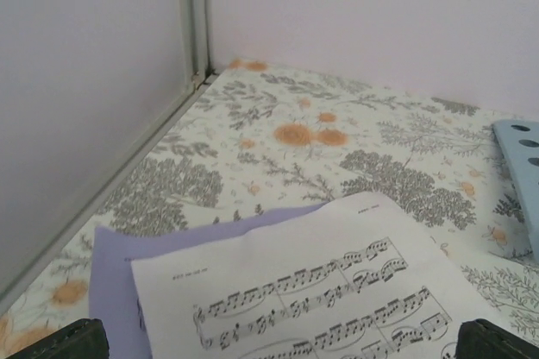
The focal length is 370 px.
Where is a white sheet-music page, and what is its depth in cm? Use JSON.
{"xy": [314, 320], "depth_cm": 24.7}
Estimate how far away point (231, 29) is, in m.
0.494
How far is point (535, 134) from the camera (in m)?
0.413
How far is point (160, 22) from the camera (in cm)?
41.9
